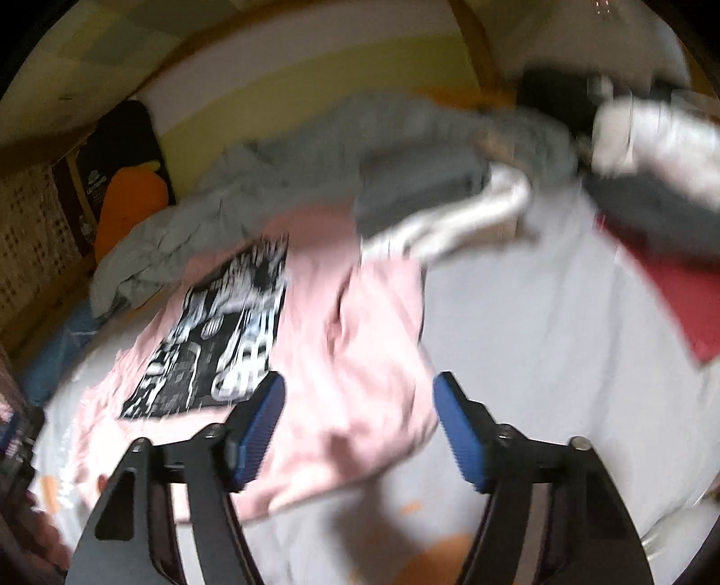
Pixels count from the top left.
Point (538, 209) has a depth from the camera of 11.8 in.
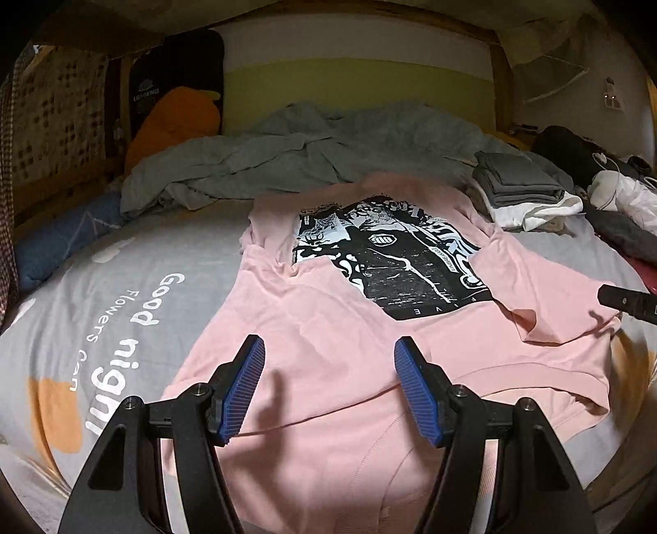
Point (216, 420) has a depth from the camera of 2.4 in.
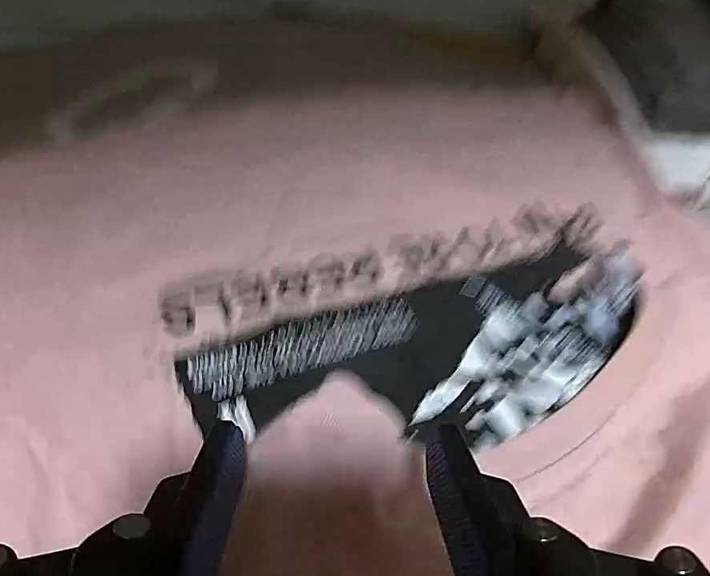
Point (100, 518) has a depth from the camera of 4.7 in.
